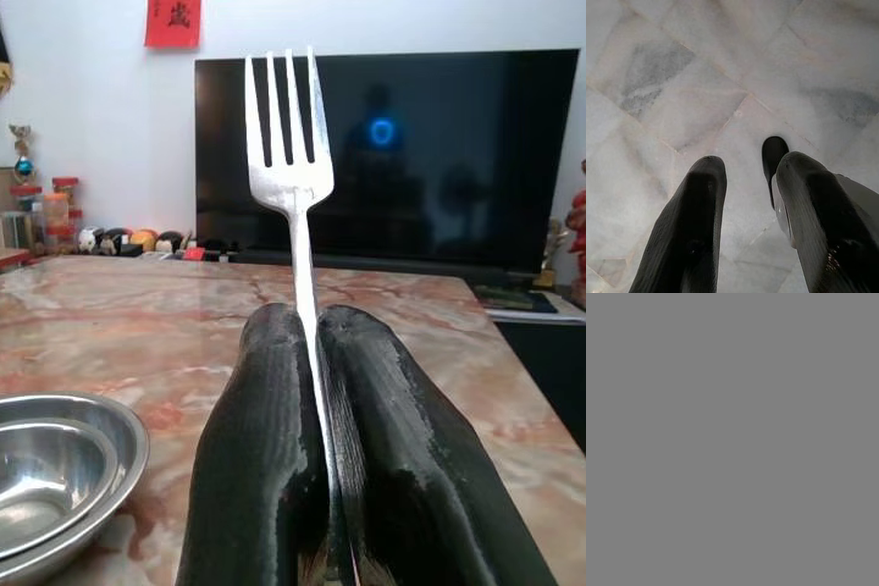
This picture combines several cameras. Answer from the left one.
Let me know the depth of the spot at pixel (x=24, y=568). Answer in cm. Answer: 22.2 centimeters.
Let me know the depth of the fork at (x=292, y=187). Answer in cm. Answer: 12.6 centimeters.
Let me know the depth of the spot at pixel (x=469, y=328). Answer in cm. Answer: 70.0 centimeters.
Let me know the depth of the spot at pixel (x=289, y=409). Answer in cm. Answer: 6.5 centimeters.
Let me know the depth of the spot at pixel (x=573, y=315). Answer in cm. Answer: 124.8 centimeters.
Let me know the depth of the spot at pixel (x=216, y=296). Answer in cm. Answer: 81.8 centimeters.
